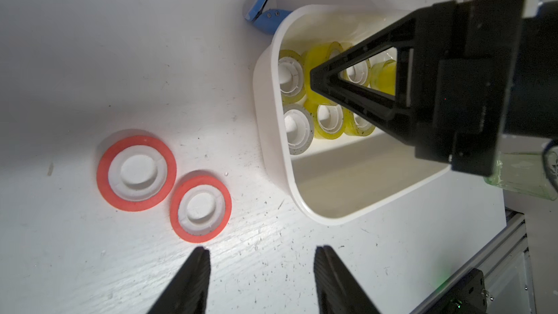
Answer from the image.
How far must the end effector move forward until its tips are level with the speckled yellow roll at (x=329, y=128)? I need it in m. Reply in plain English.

Moving straight along its axis, the tool tip reaches the level of the speckled yellow roll at (x=329, y=128) after 0.157 meters.

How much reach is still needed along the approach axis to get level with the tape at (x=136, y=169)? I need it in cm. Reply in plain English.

Projected onto the approach axis, the distance from the fingertips to the tape at (x=136, y=169) comes to 8.2 centimeters.

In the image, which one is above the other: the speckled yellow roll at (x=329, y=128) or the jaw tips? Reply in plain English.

In the image, the speckled yellow roll at (x=329, y=128) is above the jaw tips.

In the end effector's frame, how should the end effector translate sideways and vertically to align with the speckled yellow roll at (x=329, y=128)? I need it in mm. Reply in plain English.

The alignment correction needed for the speckled yellow roll at (x=329, y=128) in the gripper's own frame is 70 millimeters right and 24 millimeters down.

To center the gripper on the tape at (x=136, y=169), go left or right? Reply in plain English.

Relative to the gripper, the tape at (x=136, y=169) is on the left.

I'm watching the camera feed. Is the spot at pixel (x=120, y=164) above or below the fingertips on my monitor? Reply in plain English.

In the picture, the spot at pixel (x=120, y=164) is above the fingertips.

